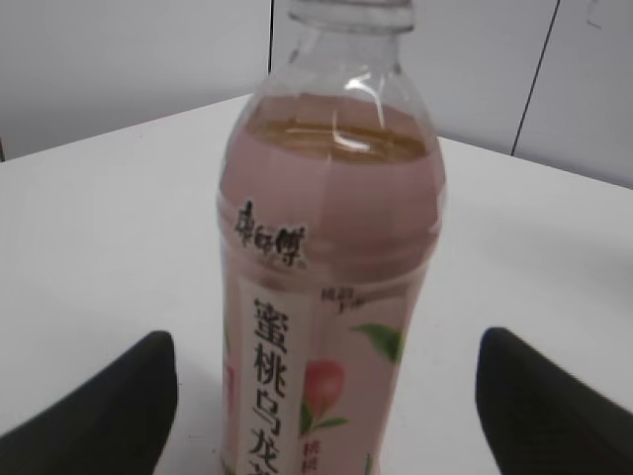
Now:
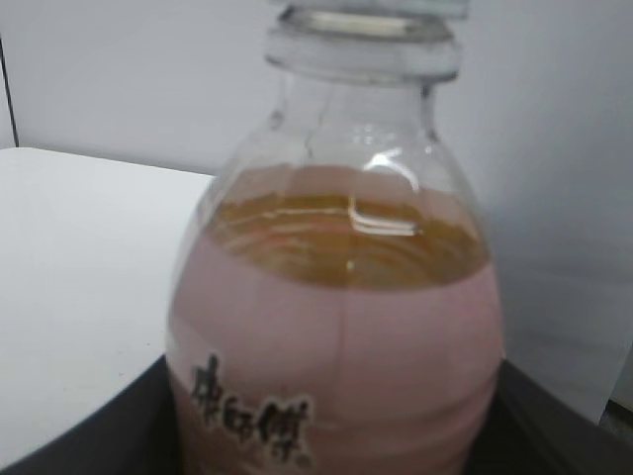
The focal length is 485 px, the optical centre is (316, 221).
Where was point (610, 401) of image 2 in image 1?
out of view
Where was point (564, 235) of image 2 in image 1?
out of view
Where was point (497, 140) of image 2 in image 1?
out of view
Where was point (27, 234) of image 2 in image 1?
hidden
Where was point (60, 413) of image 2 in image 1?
hidden
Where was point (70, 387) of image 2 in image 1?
hidden
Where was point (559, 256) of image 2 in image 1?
out of view
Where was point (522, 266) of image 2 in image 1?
out of view
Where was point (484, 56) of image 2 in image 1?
out of view
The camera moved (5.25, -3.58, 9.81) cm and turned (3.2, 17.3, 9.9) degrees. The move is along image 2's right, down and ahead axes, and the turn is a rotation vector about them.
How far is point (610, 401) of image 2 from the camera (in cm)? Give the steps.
Same point in image 1: out of view, so can't triangulate
Estimated depth ≈ 60.4 cm
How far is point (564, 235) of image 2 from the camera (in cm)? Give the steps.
Same point in image 1: out of view, so can't triangulate
Estimated depth ≈ 50.4 cm
